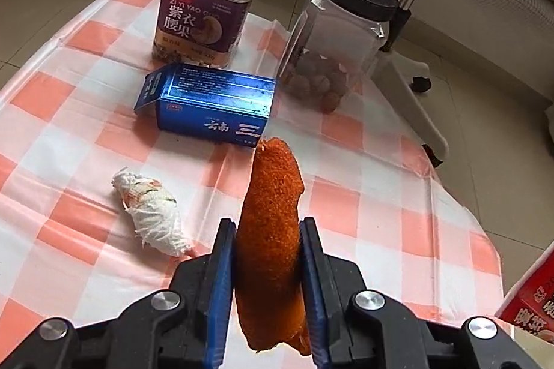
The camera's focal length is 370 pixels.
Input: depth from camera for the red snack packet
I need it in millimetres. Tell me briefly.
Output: 198 millimetres.
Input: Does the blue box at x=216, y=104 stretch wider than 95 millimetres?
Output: No.
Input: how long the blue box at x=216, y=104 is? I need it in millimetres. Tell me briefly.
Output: Looks like 132 millimetres.
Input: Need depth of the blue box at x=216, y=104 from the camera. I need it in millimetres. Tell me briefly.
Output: Roughly 349 millimetres.
